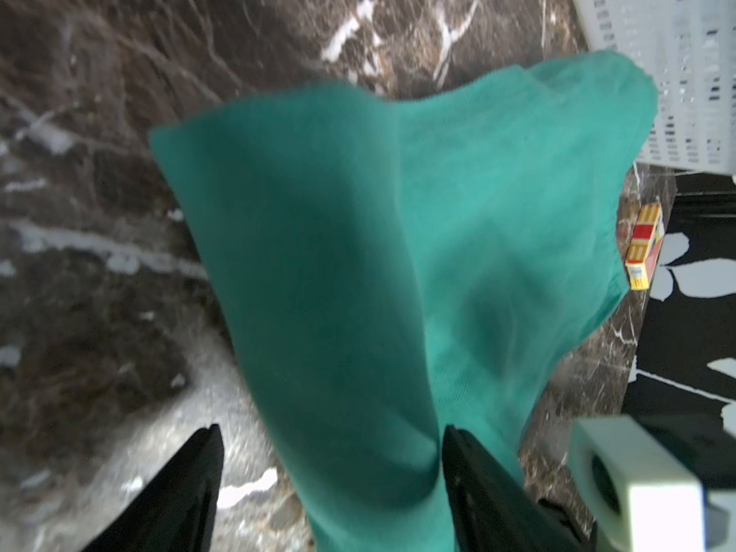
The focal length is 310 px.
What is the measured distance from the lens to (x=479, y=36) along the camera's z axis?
0.19 m

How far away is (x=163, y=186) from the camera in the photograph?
93 mm

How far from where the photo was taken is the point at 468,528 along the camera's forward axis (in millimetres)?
88

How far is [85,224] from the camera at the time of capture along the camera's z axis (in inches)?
3.22

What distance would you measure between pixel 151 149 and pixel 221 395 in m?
0.08

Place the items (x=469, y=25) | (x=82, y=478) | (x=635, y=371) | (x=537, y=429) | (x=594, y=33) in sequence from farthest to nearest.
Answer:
(x=635, y=371), (x=537, y=429), (x=594, y=33), (x=469, y=25), (x=82, y=478)

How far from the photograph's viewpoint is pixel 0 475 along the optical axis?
0.250 ft

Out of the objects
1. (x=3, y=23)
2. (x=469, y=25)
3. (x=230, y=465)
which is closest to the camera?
(x=3, y=23)

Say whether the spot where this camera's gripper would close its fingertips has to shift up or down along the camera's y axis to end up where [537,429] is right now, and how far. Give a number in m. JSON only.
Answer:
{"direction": "down", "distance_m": 0.094}

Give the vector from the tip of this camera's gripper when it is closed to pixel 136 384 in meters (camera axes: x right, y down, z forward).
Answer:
(-0.067, -0.015, -0.001)

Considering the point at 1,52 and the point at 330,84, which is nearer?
the point at 1,52

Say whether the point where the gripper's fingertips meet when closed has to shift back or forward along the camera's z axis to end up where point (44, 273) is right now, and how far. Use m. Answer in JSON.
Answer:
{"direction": "back", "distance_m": 0.018}

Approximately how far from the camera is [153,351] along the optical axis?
0.10 meters

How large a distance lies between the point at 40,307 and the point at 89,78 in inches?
2.43

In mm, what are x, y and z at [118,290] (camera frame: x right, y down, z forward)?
(-77, 4, 89)

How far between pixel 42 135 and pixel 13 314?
0.05 meters

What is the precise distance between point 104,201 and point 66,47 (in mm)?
39

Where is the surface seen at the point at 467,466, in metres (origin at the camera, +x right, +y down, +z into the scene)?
(0.026, 0.047, 0.085)

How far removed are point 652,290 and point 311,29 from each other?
2.544 feet

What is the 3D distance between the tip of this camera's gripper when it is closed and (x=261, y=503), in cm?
6.7

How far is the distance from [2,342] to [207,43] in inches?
4.01

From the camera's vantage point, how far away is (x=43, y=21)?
7.1 centimetres

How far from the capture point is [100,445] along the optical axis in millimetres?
90

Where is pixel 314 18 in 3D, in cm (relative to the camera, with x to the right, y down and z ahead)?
(-2.2, -9.7, 12.1)

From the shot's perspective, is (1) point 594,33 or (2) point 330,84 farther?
(1) point 594,33

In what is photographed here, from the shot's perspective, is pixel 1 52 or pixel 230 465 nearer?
pixel 1 52

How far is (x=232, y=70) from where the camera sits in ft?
0.34
